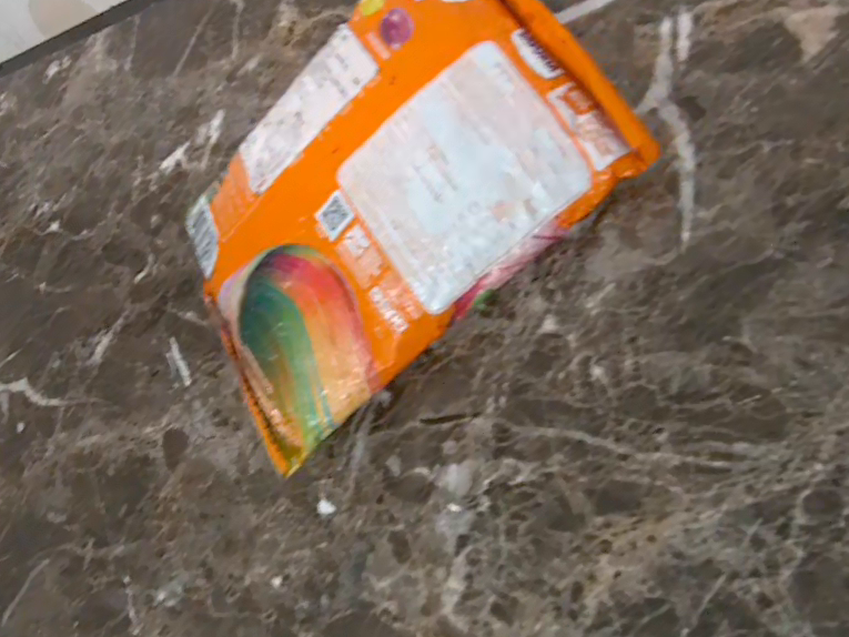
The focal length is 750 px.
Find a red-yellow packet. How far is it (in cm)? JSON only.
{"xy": [446, 138], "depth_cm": 22.7}
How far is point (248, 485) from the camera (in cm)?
28.2
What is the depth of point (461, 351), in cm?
24.1
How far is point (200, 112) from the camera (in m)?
0.358
